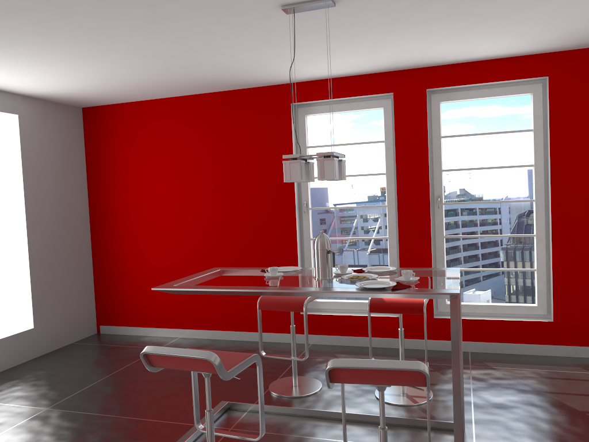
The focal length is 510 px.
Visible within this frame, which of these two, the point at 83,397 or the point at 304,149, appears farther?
the point at 304,149

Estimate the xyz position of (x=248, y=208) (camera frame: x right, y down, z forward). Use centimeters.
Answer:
(-47, -13, 525)

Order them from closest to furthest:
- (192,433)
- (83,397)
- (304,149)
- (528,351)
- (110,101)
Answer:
(192,433), (83,397), (528,351), (304,149), (110,101)

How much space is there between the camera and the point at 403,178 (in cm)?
475

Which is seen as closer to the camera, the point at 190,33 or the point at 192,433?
the point at 192,433

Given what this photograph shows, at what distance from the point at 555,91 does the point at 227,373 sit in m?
3.70

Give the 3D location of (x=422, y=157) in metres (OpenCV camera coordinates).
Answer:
(1.17, -0.58, 4.68)

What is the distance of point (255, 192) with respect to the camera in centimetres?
521

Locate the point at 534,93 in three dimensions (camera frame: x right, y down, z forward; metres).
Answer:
(2.09, -1.11, 4.46)

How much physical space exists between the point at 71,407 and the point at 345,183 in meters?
3.05

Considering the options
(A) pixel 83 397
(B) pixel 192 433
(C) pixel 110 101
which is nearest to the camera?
(B) pixel 192 433

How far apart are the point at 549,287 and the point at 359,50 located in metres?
2.66

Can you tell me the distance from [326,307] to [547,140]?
8.40 feet

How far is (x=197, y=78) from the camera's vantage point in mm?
4659

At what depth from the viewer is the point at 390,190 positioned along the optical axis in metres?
4.90

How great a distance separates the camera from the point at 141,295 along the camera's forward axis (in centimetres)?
572

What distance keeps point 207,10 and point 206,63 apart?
1200 mm

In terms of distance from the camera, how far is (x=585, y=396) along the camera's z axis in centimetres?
357

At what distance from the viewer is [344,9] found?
3073 millimetres

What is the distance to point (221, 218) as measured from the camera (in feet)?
17.6

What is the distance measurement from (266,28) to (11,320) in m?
3.94

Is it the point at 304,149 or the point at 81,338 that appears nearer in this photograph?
the point at 304,149

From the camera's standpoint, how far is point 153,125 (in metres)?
5.53
